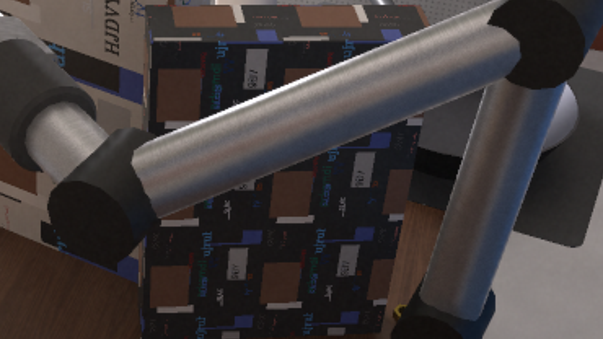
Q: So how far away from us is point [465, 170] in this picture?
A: Approx. 30.3 inches.
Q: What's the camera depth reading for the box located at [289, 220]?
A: Approx. 38.9 inches.
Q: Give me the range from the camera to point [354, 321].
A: Approx. 41.9 inches.
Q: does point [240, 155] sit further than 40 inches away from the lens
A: No.
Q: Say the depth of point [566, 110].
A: Approx. 52.7 inches.
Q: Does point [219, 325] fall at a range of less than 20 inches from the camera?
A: No.
